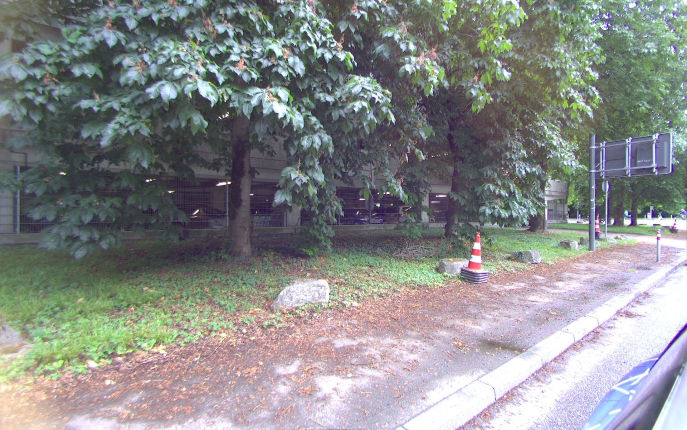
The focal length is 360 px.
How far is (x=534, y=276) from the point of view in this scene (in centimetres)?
755

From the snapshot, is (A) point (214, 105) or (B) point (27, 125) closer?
(A) point (214, 105)

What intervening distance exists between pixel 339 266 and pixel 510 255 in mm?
5683

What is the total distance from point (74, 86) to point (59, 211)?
1705 mm

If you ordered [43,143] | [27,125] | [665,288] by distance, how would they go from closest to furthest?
1. [27,125]
2. [43,143]
3. [665,288]

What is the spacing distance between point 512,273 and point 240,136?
21.2 feet

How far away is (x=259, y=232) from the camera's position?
475 inches

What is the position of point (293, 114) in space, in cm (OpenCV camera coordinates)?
(-42, -87, 334)

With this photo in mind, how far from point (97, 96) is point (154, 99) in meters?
0.81

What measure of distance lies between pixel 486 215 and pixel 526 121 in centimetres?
324

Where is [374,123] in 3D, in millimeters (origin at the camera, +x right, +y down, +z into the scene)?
(382, -894, 3761)

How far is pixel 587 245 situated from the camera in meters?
13.4

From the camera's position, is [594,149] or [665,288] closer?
[665,288]

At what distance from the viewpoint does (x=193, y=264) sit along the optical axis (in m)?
6.33

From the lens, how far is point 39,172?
4300 mm

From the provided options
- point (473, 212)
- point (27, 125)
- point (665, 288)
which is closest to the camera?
point (27, 125)

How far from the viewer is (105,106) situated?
3.35 m

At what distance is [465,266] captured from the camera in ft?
23.2

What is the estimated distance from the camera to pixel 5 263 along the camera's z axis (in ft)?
18.4

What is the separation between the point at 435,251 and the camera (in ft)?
31.3

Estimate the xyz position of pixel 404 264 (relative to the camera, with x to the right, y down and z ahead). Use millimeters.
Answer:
(1440, 1141, 7798)

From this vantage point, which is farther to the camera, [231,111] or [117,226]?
[117,226]

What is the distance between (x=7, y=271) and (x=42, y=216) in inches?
74.3
